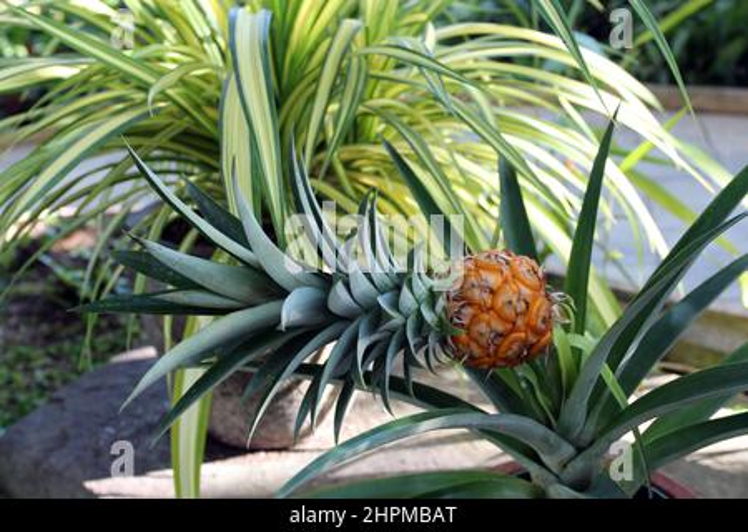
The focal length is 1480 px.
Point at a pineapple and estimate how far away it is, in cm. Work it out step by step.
Pixel: (331, 303)
Edges: (85, 306), (551, 323)
Span in pixels = sqrt((551 - 85)**2 + (323 - 306)**2) = 466 px
Real span ~ 34.5 cm
Distance from the camera = focal length * real span / span in pixels = 1480 * 34.5 / 466 = 109.6 cm
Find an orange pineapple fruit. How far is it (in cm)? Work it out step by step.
Pixel: (499, 310)
Edges: (496, 366), (504, 251)
Span in pixels = sqrt((504 - 496)**2 + (366 - 251)**2) = 115 px
Real span ~ 8.5 cm
Distance from the camera = focal length * real span / span in pixels = 1480 * 8.5 / 115 = 109.4 cm
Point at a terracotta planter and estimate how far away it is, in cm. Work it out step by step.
Pixel: (657, 482)
Edges: (496, 467), (695, 494)
Span in pixels = sqrt((695 - 496)**2 + (494 - 467)**2) = 201 px
Real span ~ 18.8 cm
Distance from the camera = focal length * real span / span in pixels = 1480 * 18.8 / 201 = 138.4 cm
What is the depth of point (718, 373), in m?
1.09
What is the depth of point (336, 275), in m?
1.09
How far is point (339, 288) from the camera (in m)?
1.07
